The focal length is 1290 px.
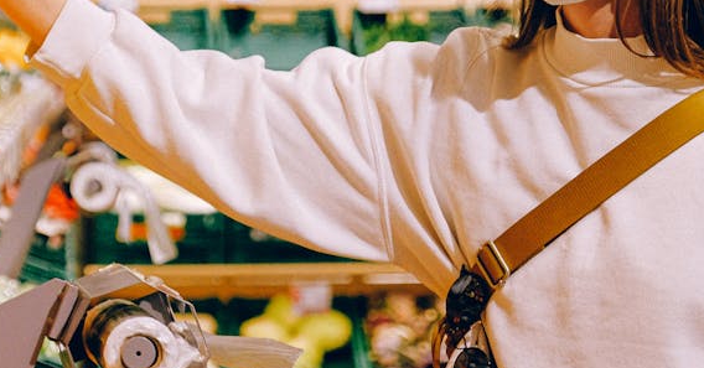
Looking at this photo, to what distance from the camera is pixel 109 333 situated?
1.20 metres

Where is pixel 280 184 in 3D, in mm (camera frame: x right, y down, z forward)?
(-91, 0, 1642)

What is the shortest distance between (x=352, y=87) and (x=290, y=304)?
2.97m

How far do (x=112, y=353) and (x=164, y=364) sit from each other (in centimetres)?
6

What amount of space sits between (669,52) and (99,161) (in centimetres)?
177

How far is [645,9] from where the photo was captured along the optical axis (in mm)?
1581

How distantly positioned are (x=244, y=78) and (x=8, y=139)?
0.68 meters

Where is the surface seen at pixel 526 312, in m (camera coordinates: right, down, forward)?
(0.21, 0.15, 1.54)

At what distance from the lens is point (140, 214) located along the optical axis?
4.40 metres

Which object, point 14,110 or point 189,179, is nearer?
point 189,179

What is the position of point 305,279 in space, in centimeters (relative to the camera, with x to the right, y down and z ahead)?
(-16, 33, 452)

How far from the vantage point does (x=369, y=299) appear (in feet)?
15.4

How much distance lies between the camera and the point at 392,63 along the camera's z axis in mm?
1721

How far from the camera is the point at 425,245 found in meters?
1.68

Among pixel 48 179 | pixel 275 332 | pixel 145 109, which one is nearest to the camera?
pixel 145 109

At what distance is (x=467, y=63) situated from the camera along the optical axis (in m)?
1.71

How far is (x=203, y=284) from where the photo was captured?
4.60m

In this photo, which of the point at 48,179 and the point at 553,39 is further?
the point at 48,179

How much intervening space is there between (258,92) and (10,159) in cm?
90

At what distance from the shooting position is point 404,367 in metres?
4.47

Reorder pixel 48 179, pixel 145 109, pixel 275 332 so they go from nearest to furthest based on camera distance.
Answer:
pixel 145 109, pixel 48 179, pixel 275 332

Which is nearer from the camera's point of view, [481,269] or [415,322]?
[481,269]

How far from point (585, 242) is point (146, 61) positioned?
0.56m
